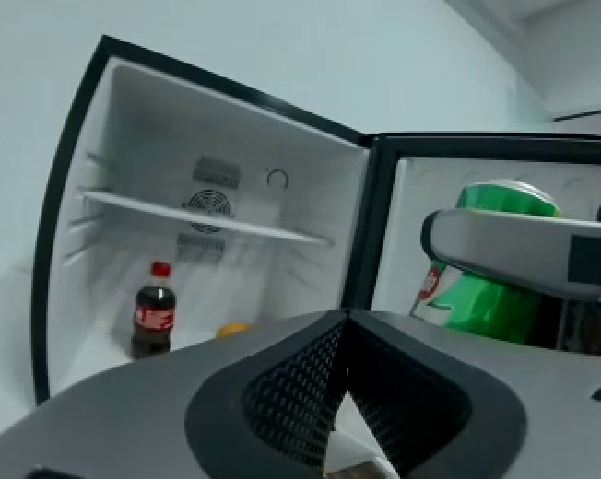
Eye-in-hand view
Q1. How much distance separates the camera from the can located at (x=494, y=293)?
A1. Around 11.0 cm.

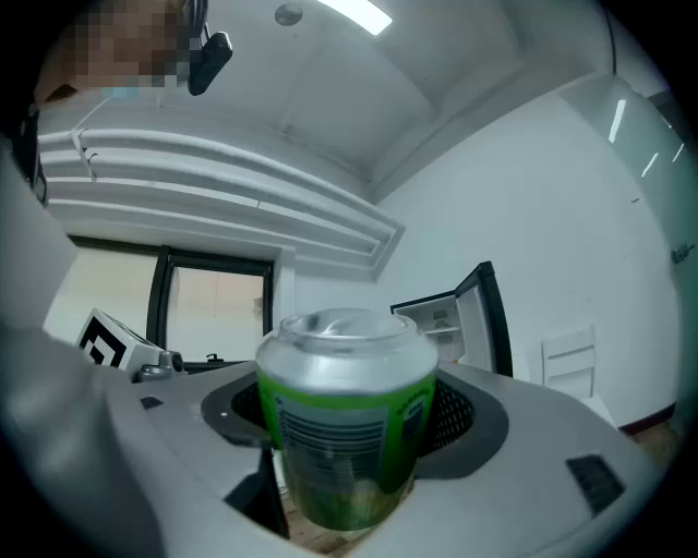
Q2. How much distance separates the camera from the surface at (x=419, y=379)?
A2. Around 6.8 cm.

